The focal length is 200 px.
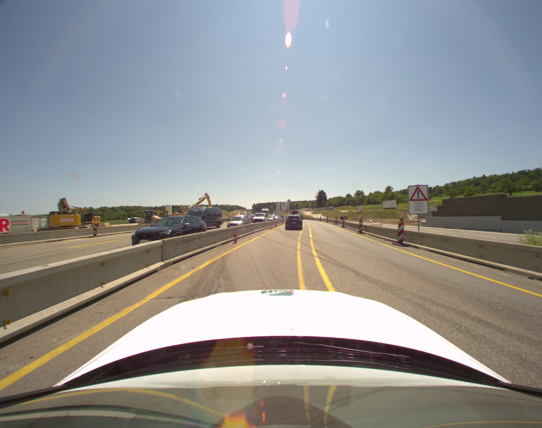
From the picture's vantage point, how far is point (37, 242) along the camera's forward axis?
14.1m

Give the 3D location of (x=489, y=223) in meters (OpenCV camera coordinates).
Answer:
(30.49, 1.45, 28.84)

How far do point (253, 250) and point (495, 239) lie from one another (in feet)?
26.5

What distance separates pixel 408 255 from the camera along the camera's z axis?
7.78 meters

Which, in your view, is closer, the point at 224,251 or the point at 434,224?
the point at 224,251

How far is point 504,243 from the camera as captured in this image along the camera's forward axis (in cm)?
575

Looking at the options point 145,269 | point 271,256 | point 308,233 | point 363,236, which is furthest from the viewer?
point 308,233

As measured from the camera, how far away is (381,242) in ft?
38.0

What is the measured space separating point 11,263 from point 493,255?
53.7 ft

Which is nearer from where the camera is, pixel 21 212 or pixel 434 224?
pixel 21 212

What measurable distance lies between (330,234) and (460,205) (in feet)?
100

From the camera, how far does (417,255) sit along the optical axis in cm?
782

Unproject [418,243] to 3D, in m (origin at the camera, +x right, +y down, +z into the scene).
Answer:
(6.96, 1.47, 9.81)

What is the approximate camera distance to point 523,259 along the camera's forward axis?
5307 millimetres

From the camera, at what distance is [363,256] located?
728 cm

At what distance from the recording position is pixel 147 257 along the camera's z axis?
525 centimetres

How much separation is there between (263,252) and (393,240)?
8.59 m

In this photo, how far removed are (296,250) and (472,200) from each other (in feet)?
122

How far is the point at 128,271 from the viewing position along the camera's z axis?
4.59 m

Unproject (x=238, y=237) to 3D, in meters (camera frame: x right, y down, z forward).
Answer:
(-2.38, 1.61, 13.32)

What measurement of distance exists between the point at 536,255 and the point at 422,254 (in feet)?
10.0

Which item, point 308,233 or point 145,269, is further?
point 308,233

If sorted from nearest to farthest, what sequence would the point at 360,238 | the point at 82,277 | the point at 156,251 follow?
the point at 82,277
the point at 156,251
the point at 360,238
